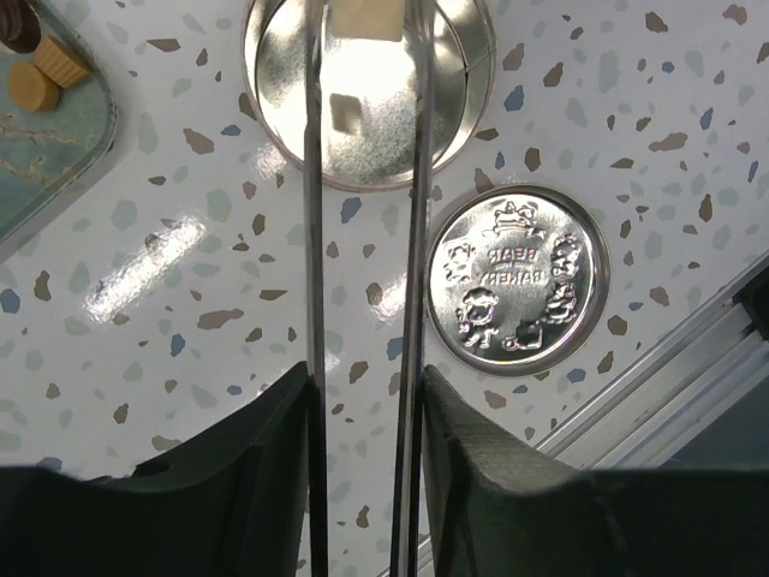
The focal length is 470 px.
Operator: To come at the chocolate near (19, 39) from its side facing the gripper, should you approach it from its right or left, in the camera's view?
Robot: right
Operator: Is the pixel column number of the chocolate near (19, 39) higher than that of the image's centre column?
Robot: no
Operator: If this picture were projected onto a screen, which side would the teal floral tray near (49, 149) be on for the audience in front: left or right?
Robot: left
